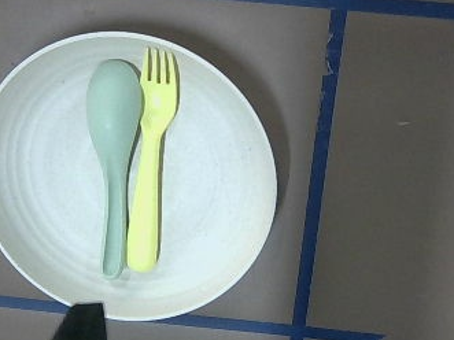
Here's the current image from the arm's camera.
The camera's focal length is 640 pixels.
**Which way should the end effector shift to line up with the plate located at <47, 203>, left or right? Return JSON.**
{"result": "left"}

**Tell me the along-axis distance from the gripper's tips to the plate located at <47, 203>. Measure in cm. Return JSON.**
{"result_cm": 28.2}

